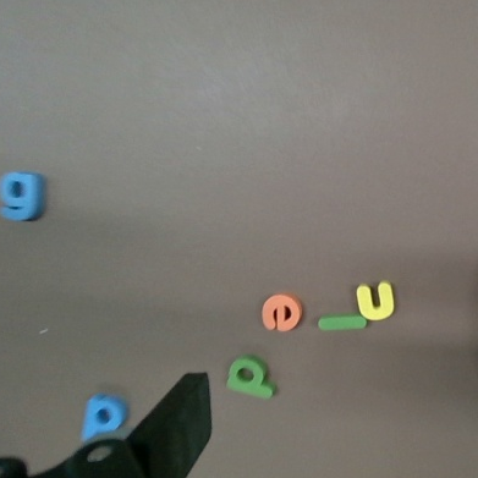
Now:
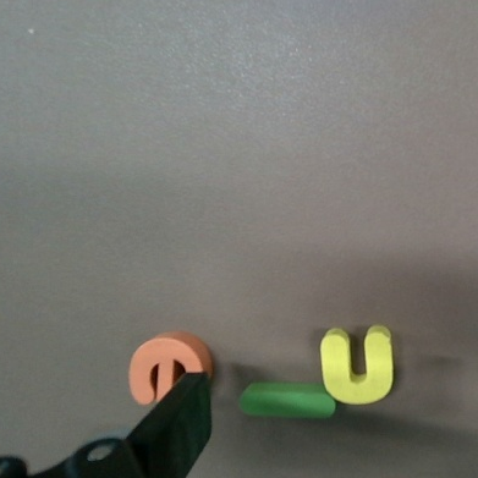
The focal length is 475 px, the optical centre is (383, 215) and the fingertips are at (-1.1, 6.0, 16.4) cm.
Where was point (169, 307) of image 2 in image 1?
[278, 279]
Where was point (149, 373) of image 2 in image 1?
[272, 313]
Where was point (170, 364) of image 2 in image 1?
[283, 308]
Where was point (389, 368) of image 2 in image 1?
[391, 301]
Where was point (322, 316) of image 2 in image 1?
[355, 278]
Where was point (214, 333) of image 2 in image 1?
[301, 290]
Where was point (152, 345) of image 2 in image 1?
[272, 299]
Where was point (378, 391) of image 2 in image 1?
[387, 312]
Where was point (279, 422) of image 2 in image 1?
[338, 332]
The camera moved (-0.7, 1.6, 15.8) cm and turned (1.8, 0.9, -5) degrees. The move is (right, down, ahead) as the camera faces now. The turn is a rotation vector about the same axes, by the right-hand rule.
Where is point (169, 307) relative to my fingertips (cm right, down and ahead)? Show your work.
Same point in image 1: (278, 279)
Lens distortion: small
Without the rotation = (278, 279) rotated by (-1.8, -0.9, 5) degrees = (264, 285)
Parallax in x = 264 - 169 = 95 px
Pixels from centre = 264 - 383 = -119 px
Depth = (focal length * move right - pixels from centre * move ahead) / parallax = (475 * (-0.7) - (-119) * 15.8) / 95 = (-332.5 - (-1880.2)) / 95 = 1547.7 / 95 = 16.3 cm
Right of the camera = (x - centre x) * depth / focal length = (169 - 383) * 16.3 / 475 = -7.3 cm
Down from the camera = (y - centre y) * depth / focal length = (307 - 215) * 16.3 / 475 = 3.2 cm
Offset = (right, down, depth) - fingertips = (-7.3, 3.2, 16.3) - (-1.1, 6.0, 16.4) = (-6.2, -2.8, -0.1) cm
Between the fingers? no
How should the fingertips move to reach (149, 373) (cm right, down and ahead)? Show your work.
Same point in image 1: (272, 313)
Lens distortion: small
Without the rotation = (272, 313) rotated by (-1.8, -0.9, 5) degrees = (254, 319)
Parallax in x = 254 - 149 = 105 px
Pixels from centre = 254 - 383 = -129 px
Depth = (focal length * move right - pixels from centre * move ahead) / parallax = (475 * (-0.7) - (-129) * 15.8) / 105 = (-332.5 - (-2038.2)) / 105 = 1705.7 / 105 = 16.2 cm
Right of the camera = (x - centre x) * depth / focal length = (149 - 383) * 16.2 / 475 = -8.0 cm
Down from the camera = (y - centre y) * depth / focal length = (373 - 215) * 16.2 / 475 = 5.4 cm
Offset = (right, down, depth) - fingertips = (-8.0, 5.4, 16.2) - (-1.1, 6.0, 16.4) = (-6.9, -0.6, -0.2) cm
Between the fingers? no
